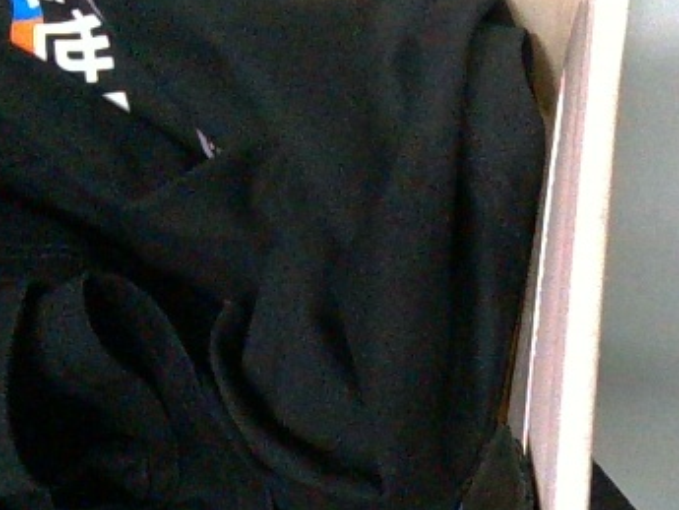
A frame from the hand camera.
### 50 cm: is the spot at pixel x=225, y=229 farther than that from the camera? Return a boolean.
false

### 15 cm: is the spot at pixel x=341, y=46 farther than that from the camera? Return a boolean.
true

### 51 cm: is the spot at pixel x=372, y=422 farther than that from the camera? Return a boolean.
false

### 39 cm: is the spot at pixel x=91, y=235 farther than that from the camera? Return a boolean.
false

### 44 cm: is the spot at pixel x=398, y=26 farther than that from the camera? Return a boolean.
false

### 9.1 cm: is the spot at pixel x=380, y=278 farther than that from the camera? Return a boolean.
true

